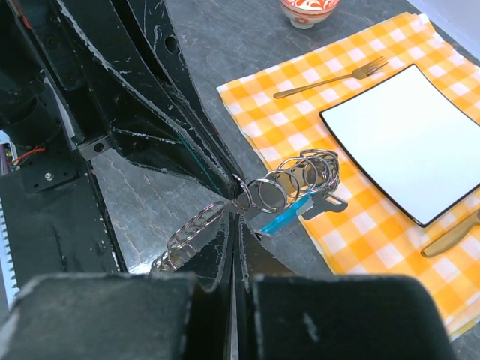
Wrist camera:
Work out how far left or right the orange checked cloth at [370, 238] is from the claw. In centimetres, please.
Right by 17.5 cm.

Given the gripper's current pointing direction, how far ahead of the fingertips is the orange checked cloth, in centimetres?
10.8 cm.

